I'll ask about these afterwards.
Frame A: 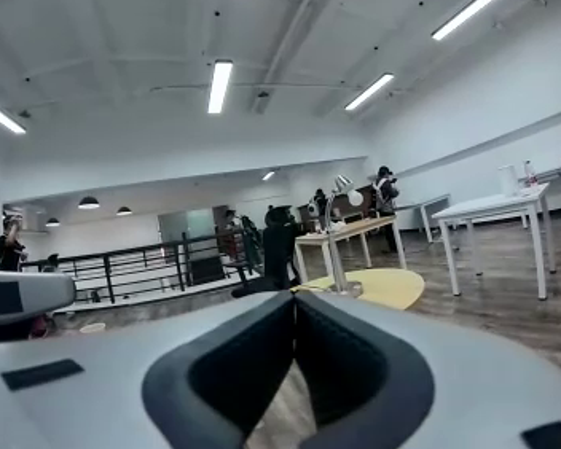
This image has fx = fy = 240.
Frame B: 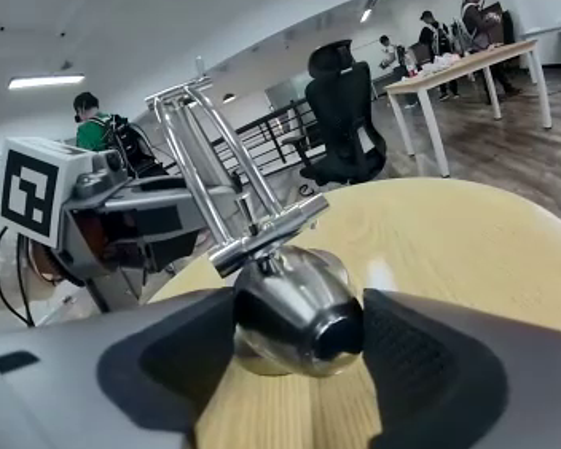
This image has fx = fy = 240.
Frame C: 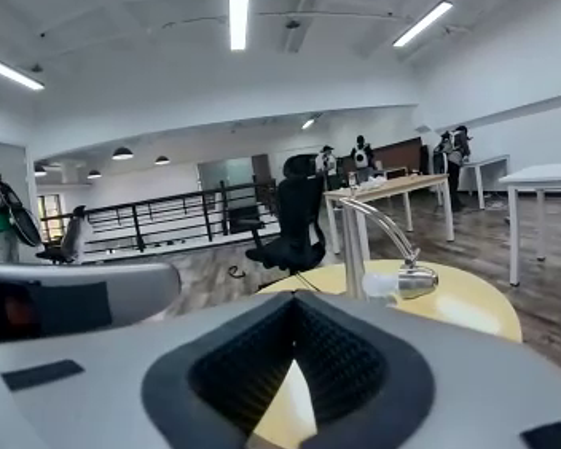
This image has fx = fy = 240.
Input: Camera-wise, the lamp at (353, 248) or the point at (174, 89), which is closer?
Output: lamp at (353, 248)
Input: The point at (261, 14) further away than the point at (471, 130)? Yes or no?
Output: no
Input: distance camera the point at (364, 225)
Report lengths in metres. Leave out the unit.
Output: 2.07
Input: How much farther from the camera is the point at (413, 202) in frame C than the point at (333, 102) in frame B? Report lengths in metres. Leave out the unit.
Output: 3.28
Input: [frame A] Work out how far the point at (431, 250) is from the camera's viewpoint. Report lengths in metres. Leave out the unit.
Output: 3.35
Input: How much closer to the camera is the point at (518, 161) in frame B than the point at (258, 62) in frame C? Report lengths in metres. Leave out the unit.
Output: 2.50
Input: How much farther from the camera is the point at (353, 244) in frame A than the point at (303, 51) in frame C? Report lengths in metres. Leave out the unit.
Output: 2.00
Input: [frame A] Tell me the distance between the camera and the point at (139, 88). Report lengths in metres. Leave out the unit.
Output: 3.44
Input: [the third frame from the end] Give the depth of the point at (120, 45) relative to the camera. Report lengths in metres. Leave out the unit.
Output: 2.42
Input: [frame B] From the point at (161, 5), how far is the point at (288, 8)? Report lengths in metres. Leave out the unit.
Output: 2.21
